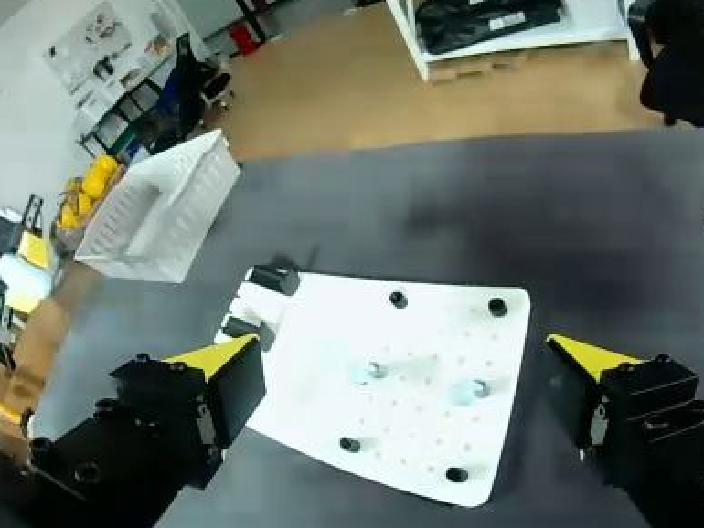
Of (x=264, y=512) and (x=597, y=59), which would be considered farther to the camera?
(x=597, y=59)

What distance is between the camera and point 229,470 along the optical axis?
30.8cm

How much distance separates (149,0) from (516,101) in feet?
14.529

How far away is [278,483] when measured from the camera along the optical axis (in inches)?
10.96

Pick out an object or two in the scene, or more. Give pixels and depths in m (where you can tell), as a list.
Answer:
- stands (264, 280): 0.379 m
- earbuds (370, 369): 0.280 m
- box (163, 205)
- board (417, 322): 0.292 m

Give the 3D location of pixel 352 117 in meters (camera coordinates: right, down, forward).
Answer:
(-0.014, -0.802, 2.033)

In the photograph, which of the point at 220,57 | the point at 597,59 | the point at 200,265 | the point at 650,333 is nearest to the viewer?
the point at 650,333

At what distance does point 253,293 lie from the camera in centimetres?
40.7

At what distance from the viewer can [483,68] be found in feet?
5.569

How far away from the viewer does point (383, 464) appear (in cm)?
24.3

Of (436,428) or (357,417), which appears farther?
(357,417)

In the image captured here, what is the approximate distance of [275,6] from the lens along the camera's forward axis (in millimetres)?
3732

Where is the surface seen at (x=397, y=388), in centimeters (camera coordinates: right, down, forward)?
(3.0, 9.1, 27.0)

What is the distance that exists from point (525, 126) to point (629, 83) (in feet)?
1.796

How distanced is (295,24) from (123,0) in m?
2.189

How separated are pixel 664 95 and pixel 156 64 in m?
4.485

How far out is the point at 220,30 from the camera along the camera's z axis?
4.009m

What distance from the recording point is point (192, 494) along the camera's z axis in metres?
0.310
